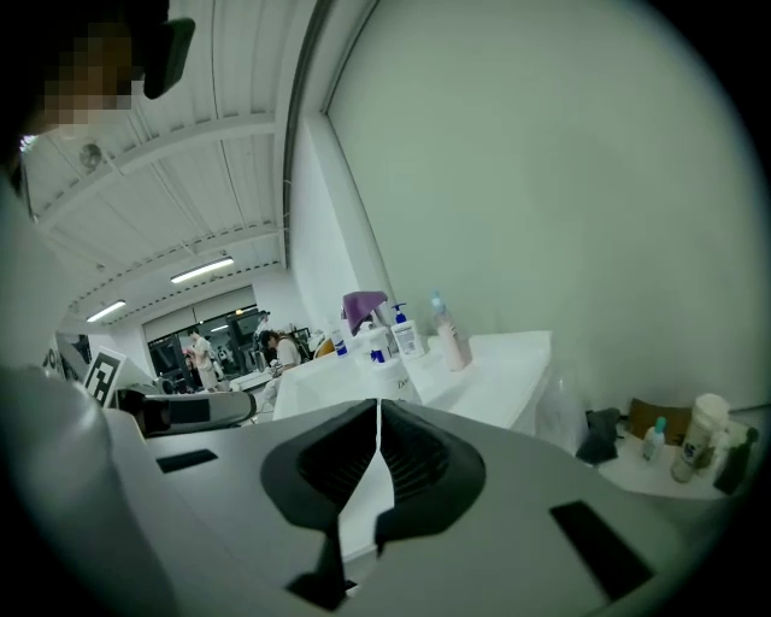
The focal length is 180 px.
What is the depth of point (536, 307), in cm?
43.1
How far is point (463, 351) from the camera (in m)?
0.405
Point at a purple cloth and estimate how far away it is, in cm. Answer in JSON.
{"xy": [359, 303], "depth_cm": 64.2}
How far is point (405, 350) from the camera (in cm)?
52.8
